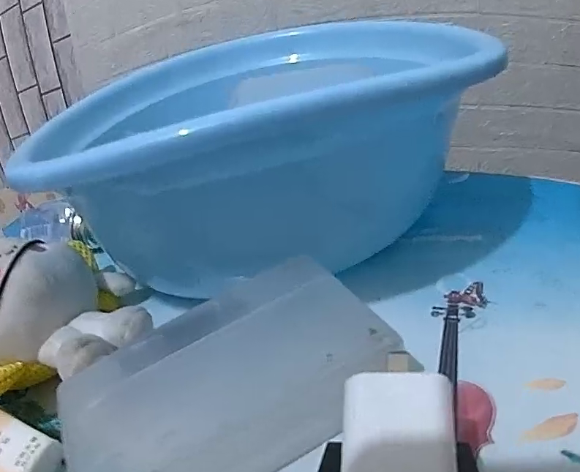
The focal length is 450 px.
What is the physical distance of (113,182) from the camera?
0.15 m

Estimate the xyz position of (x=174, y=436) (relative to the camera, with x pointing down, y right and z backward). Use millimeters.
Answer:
(53, -35, -114)

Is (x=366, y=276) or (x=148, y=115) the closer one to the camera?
(x=366, y=276)

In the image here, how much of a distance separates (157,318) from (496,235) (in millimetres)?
174

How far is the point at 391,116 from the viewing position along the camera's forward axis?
14.6 cm

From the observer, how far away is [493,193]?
0.810ft

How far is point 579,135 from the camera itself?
610mm

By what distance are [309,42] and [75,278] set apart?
22.9 cm

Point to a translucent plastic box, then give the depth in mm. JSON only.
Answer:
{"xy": [229, 393], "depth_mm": 123}

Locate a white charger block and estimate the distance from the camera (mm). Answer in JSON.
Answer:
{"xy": [397, 466], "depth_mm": 85}

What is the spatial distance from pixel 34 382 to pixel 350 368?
0.15 meters

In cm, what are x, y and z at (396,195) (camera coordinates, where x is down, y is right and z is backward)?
(-1.7, 4.3, -18.1)

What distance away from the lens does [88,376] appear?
14.2 centimetres

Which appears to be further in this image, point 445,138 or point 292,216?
point 445,138

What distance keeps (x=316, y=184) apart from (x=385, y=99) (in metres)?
0.04

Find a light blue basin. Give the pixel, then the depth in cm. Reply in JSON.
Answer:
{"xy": [258, 159], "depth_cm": 14.2}

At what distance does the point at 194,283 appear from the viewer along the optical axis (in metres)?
0.19

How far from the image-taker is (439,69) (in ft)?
0.44

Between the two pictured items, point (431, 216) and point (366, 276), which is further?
point (431, 216)

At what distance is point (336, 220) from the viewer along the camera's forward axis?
0.17m
